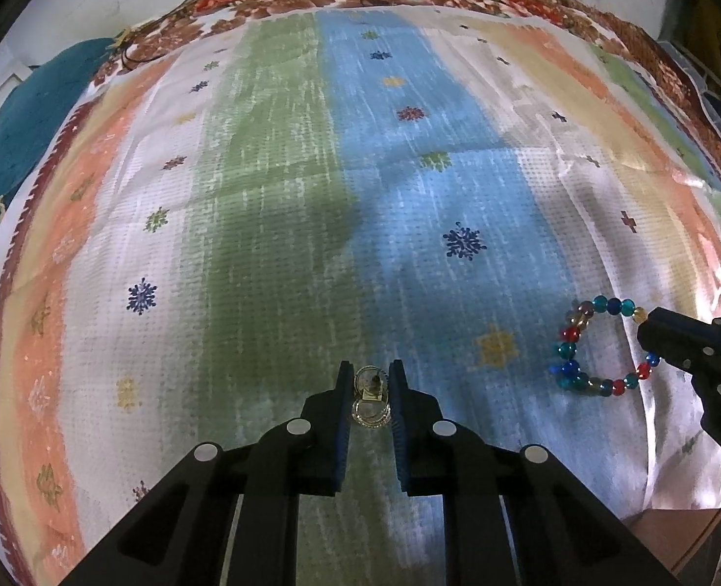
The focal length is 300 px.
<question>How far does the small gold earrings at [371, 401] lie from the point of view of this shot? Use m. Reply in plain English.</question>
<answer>The camera sees the small gold earrings at [371, 401] at a depth of 0.113 m.</answer>
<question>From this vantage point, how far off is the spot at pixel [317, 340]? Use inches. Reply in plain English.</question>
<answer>Looking through the camera, the spot at pixel [317, 340] is about 5.3 in away.</answer>
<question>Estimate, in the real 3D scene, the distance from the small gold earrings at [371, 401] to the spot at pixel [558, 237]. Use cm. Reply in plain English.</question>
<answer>The distance from the small gold earrings at [371, 401] to the spot at pixel [558, 237] is 14.1 cm.</answer>
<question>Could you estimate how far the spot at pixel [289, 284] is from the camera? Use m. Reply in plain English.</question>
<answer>The spot at pixel [289, 284] lies at roughly 0.147 m from the camera.</answer>
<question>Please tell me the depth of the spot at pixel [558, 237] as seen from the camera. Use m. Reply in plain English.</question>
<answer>The spot at pixel [558, 237] sits 0.149 m from the camera.</answer>
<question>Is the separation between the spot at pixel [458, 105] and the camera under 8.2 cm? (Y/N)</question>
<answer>N.</answer>
